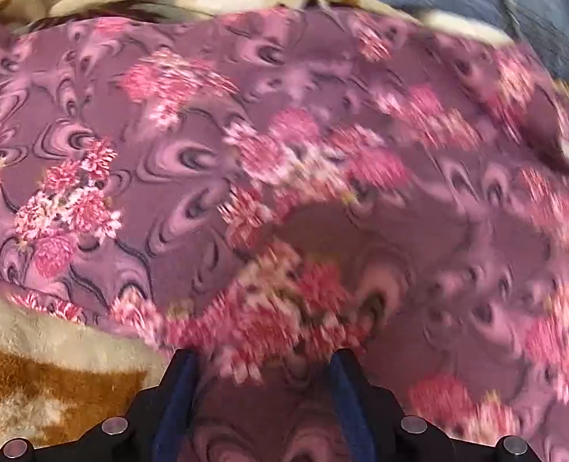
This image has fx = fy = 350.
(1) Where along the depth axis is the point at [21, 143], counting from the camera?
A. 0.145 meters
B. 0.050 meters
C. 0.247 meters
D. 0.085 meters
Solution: A
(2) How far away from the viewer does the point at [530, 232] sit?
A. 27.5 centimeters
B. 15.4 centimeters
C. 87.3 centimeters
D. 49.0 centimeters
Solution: B
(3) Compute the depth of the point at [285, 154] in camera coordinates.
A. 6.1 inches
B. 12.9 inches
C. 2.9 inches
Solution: A
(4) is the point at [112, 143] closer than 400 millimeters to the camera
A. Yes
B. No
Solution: A
